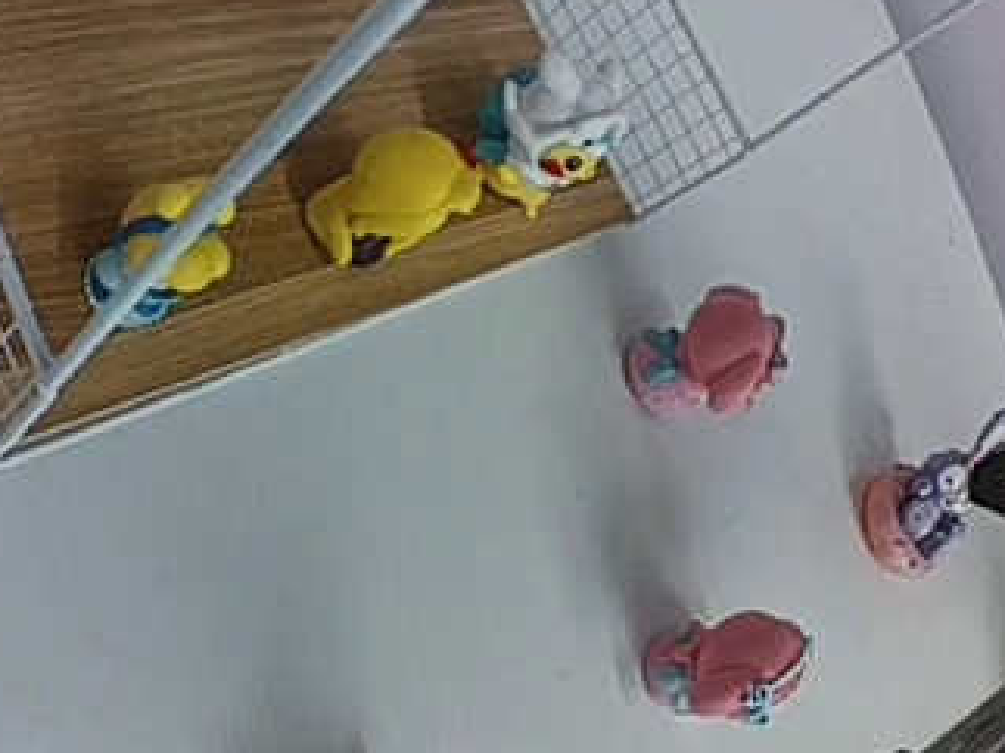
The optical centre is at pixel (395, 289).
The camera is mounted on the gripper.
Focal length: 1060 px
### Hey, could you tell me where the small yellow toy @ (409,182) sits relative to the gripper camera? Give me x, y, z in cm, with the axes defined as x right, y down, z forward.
(0.4, -3.2, 32.1)

